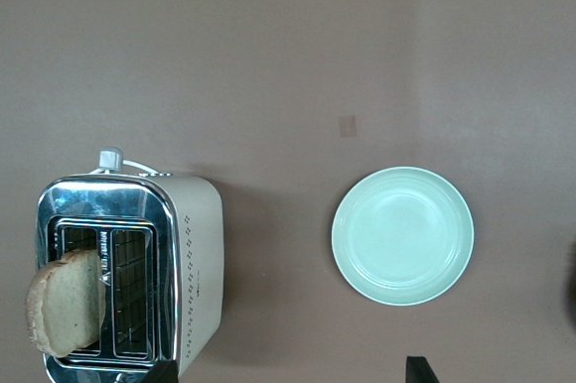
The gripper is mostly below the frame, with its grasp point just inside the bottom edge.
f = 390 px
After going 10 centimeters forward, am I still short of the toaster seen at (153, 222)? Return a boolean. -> True
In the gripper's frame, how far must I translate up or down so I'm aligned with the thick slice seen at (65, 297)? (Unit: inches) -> Down: 1.3 inches.
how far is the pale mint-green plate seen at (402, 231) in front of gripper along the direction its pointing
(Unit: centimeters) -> Approximately 39.3 centimeters.
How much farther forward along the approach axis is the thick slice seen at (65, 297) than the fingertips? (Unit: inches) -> Approximately 8.4 inches.
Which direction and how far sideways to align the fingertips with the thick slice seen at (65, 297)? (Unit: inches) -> Left: 9.6 inches.
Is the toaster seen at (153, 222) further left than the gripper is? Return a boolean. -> True
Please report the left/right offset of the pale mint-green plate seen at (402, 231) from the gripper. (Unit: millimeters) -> Right: 130 millimeters.
